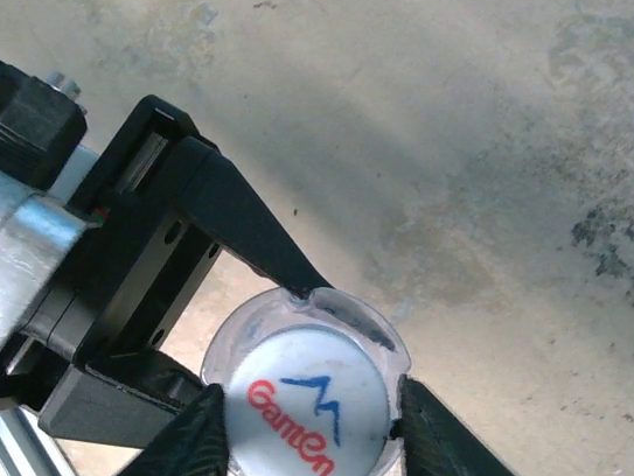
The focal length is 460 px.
Please identify which of the surface at (14,289) and the surface at (579,119) is nearest the camera. Reply in plain English.
=> The surface at (14,289) is the nearer one.
Estimate how far from the lens the cap located at (306,413) is. Reply in plain English.
=> The camera is 8.4 centimeters from the cap located at (306,413).
what is distance of the surface at (552,105) to the camera
Reply in plain English.
=> It's 35.4 centimeters away.
how far away is the surface at (605,317) from the camera in this shot
Reply in plain English.
=> 30.6 centimeters.
need distance the cap located at (306,413) to the surface at (9,450)
Reply in plain English.
=> 37.4 centimeters or so.
